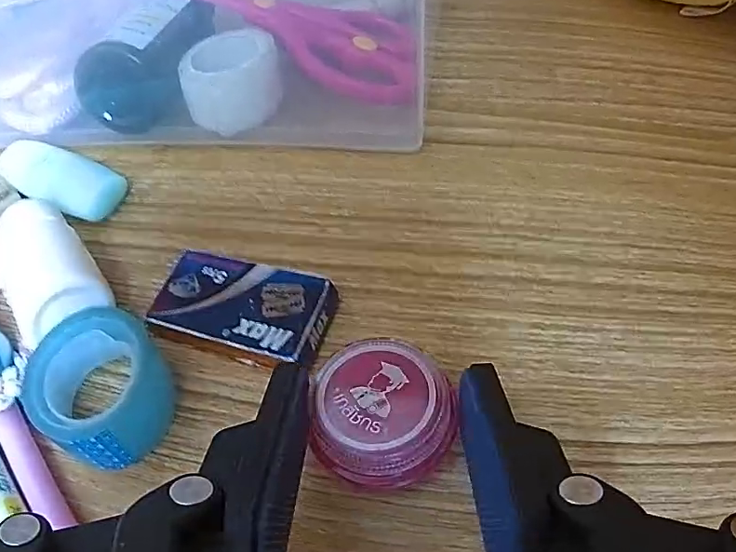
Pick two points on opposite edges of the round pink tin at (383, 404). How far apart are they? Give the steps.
Physical span: about 3.1 cm
Opposite edges: (383, 340), (383, 488)
Span in pixels = 488 - 340 = 148 px
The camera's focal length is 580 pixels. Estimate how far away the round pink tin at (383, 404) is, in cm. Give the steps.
Depth = focal length * physical span / span in pixels = 580 * 3.1 / 148 = 12.1 cm
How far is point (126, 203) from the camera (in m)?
0.192
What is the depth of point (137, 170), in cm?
20.3
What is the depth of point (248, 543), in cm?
6.7
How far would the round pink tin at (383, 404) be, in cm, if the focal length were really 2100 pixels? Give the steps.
Depth = focal length * physical span / span in pixels = 2100 * 3.1 / 148 = 44.0 cm
